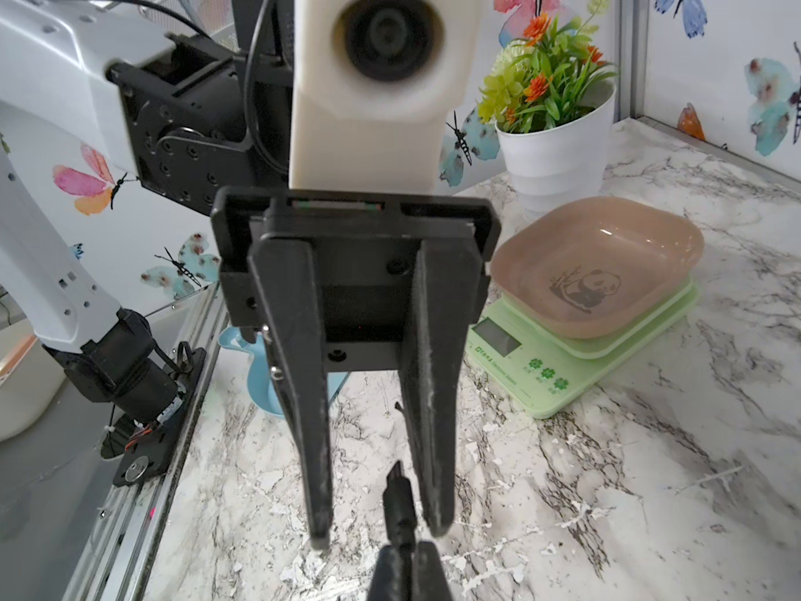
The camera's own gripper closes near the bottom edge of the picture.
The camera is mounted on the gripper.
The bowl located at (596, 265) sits 345 mm from the gripper's fingertips.
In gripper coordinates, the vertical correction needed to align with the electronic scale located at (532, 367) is 77 mm down.
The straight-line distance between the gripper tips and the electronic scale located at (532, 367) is 270 mm.
